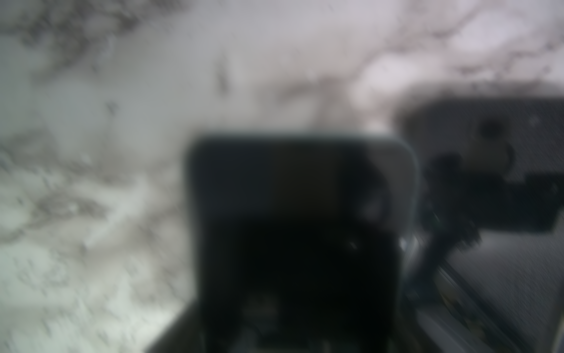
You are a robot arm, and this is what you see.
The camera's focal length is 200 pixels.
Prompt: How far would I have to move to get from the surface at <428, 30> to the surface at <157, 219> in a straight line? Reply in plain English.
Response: Somewhere around 13.6 cm.

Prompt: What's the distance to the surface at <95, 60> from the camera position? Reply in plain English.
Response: 8.0 cm, roughly.

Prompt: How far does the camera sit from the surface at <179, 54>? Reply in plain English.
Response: It's about 7.9 cm away.

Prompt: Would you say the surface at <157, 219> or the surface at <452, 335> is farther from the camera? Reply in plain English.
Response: The surface at <157, 219> is the more distant one.

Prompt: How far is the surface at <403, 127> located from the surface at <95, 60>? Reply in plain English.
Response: Approximately 12.8 cm.

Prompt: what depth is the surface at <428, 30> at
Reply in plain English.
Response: Maybe 7.6 cm.

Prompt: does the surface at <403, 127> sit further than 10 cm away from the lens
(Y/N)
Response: N

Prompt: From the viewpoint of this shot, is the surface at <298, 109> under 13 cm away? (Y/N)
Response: Y

